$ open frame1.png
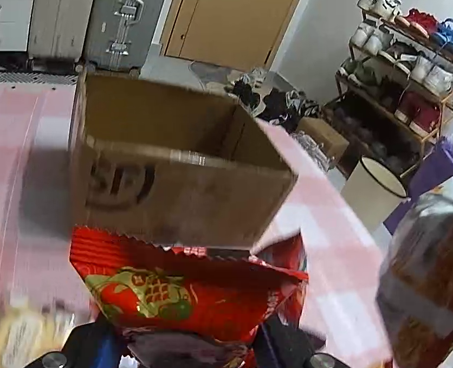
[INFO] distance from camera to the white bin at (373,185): 146.4 centimetres
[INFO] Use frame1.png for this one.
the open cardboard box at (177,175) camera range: 33.1 centimetres
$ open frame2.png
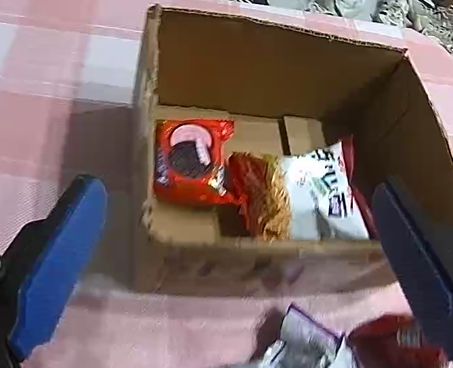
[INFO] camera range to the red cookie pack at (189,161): 33.1 centimetres
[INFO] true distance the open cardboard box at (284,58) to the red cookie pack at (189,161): 11.7 centimetres
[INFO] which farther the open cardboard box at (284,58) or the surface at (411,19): the surface at (411,19)
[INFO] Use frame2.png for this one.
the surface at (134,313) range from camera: 29.5 centimetres
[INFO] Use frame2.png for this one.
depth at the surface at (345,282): 30.9 centimetres
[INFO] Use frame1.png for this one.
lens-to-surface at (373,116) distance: 215.7 centimetres
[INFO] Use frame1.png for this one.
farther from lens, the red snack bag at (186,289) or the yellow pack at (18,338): the yellow pack
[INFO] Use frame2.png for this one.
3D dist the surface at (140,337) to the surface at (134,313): 1.9 centimetres
